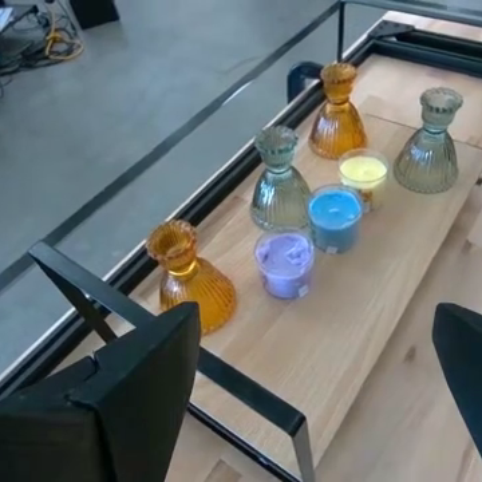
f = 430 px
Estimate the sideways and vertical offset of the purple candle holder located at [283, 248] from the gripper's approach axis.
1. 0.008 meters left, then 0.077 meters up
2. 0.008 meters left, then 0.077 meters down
2
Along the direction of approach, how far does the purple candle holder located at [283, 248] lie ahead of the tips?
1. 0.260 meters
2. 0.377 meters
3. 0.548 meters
1
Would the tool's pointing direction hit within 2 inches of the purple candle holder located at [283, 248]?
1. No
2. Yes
1
